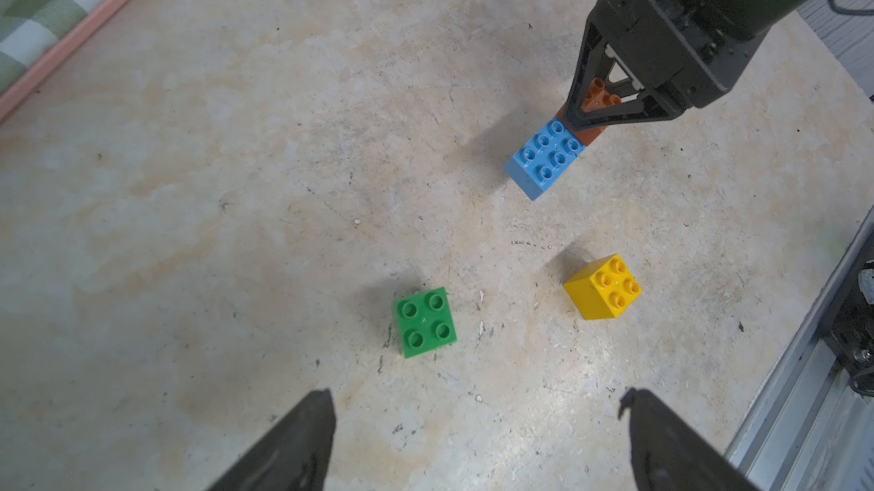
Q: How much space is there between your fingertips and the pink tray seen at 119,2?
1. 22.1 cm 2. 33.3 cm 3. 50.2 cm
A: 2.
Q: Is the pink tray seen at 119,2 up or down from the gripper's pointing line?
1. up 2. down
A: 1.
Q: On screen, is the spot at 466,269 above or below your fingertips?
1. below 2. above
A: 2.
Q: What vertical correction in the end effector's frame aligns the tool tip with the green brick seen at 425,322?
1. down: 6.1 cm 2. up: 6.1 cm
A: 1.
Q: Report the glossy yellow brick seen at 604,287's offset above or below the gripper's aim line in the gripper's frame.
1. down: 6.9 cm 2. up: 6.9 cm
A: 1.
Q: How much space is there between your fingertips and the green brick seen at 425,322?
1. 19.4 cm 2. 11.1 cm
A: 2.
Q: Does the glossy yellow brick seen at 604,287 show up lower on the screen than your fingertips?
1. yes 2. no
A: 2.
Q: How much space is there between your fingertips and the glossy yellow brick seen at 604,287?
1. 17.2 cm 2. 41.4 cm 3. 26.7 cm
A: 1.
